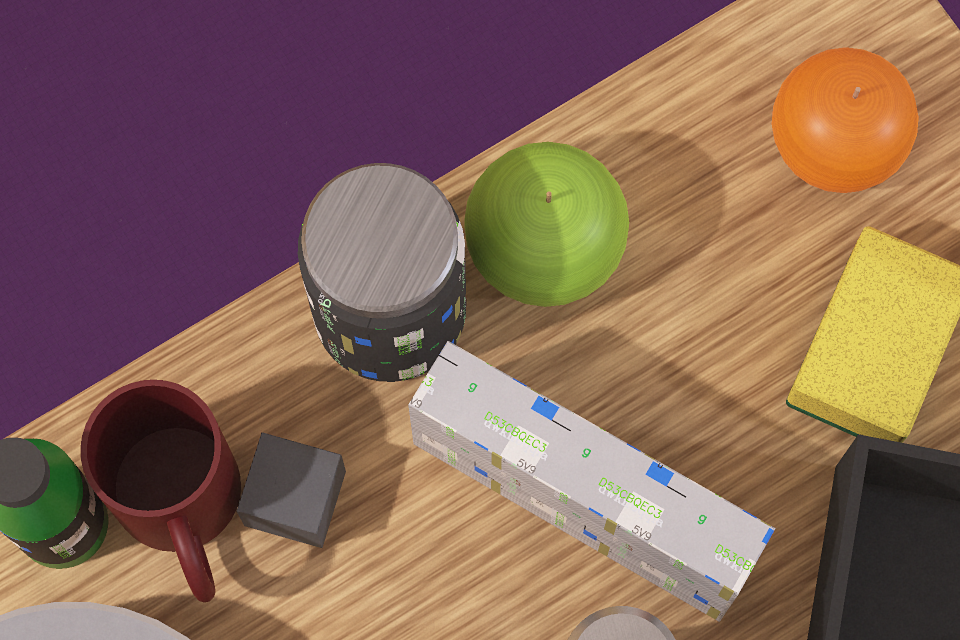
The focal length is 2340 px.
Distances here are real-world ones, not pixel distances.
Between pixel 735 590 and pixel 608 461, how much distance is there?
8.4 centimetres

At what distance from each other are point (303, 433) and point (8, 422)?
3.390ft

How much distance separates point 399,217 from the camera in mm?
1089

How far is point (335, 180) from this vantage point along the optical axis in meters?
1.094

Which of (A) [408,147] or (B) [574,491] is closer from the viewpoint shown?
(B) [574,491]

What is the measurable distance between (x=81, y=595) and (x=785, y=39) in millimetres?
471

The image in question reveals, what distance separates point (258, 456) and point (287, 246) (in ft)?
3.525

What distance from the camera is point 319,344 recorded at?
1206 millimetres

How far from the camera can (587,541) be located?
3.830ft

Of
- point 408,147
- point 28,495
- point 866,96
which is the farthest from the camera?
point 408,147

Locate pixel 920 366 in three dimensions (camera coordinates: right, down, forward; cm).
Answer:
(21.9, 2.3, 116.3)

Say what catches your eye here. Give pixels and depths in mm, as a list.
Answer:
- cube (291,490): 1143 mm
- sponge (879,339): 1166 mm

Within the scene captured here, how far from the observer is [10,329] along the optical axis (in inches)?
86.21

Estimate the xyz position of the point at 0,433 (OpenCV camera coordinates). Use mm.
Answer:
(-444, 105, 2163)

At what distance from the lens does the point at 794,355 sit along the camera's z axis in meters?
1.204

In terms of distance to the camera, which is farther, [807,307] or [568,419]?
[807,307]

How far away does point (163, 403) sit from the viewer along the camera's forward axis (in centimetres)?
113.8

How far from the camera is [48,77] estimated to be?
2.257 metres
